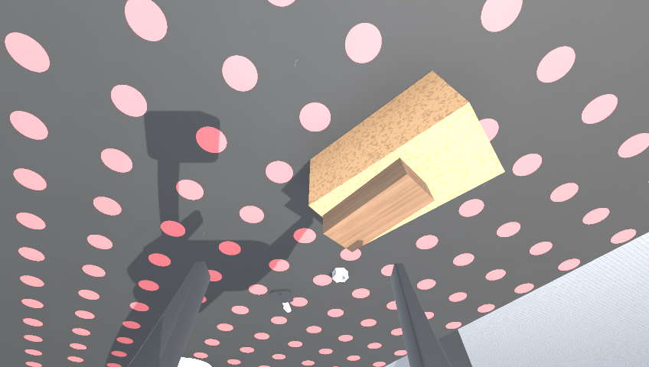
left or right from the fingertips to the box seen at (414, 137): Right.
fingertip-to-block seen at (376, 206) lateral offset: Right by 42 mm.
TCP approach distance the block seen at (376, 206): 29 mm.
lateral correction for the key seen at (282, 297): Left by 39 mm.
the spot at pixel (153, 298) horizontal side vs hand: Left.
